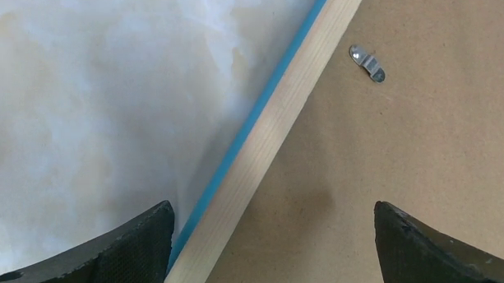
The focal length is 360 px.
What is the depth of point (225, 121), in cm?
16.0
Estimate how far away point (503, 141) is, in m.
0.22
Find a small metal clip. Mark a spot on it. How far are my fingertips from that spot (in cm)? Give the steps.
Where the fingertips would meet: pixel (273, 211), depth ≈ 14.9 cm
Small metal clip: pixel (363, 58), depth ≈ 18.0 cm
Ahead = object depth - fingertip depth = 18.0 - 14.9 = 3.1 cm
Right of the fingertips ≈ 4.6 cm
Down from the fingertips ≈ -7.3 cm
Straight-line distance = √(ahead² + right² + down²) = √(3.1² + 4.6² + (-7.3)²) = 9.2 cm
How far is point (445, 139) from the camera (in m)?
0.20
